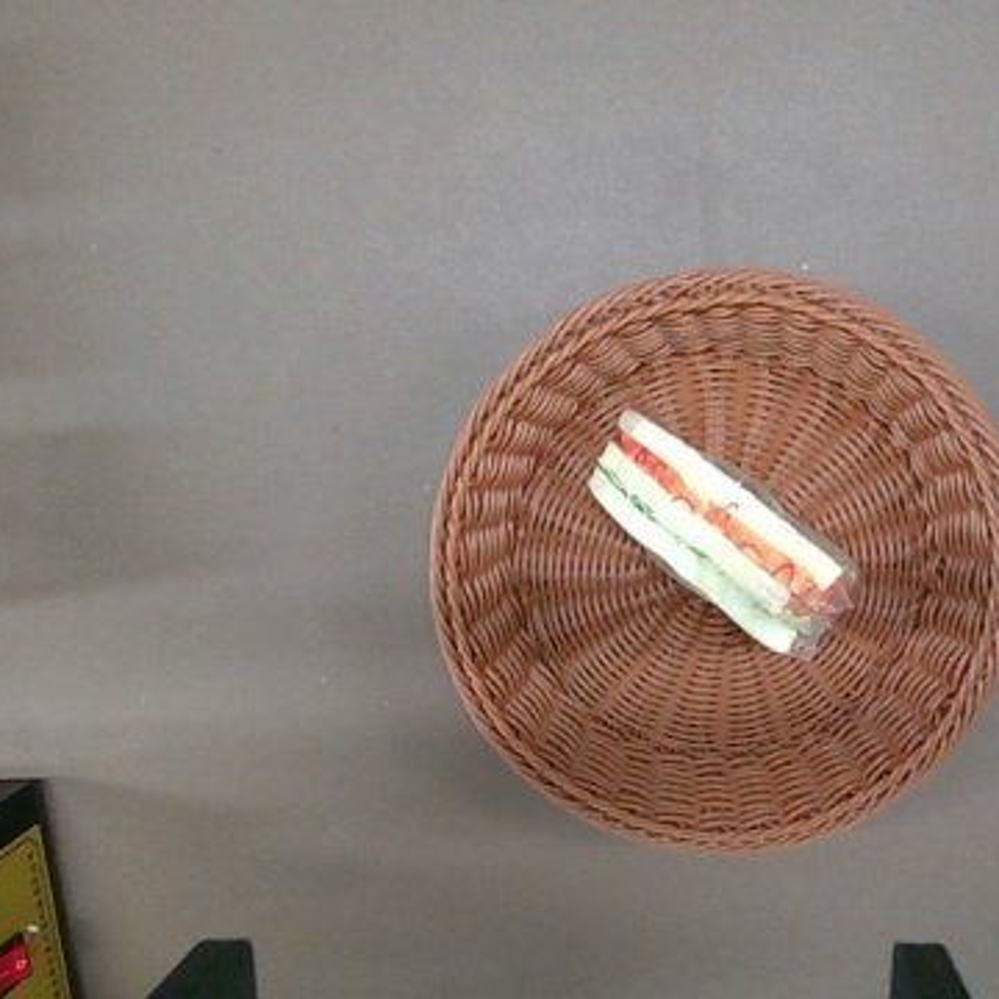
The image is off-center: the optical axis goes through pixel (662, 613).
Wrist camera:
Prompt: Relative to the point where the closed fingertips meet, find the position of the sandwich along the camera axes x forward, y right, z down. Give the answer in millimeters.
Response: 322, 38, -88

